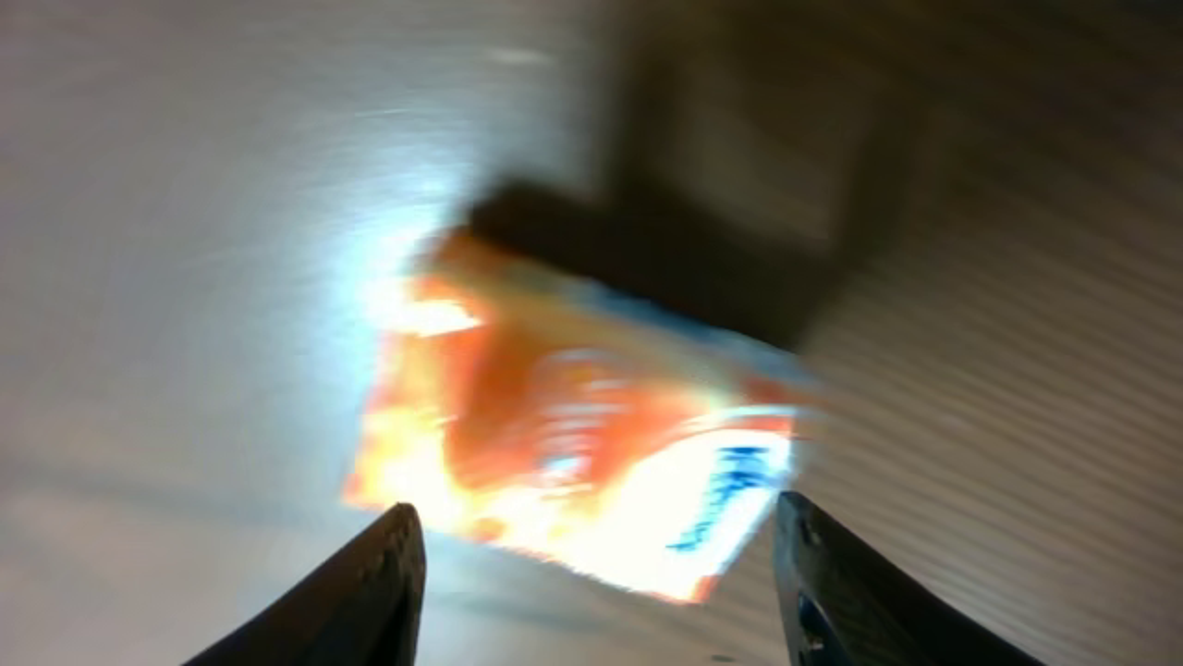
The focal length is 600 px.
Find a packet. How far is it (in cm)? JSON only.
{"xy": [577, 424], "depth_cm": 10.1}
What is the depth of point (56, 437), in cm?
15.0
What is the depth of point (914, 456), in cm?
13.5
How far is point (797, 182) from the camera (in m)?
0.11
